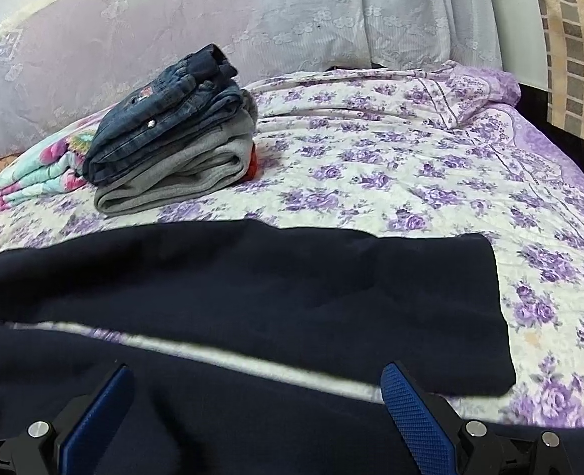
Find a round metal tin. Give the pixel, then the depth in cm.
Can't see any round metal tin.

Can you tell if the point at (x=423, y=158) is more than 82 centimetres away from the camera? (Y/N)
N.

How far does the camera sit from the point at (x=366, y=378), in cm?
14.7 centimetres.

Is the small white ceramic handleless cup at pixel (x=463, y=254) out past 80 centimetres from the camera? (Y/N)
No small white ceramic handleless cup in this image.

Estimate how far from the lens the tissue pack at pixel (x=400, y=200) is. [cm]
No tissue pack in this image.

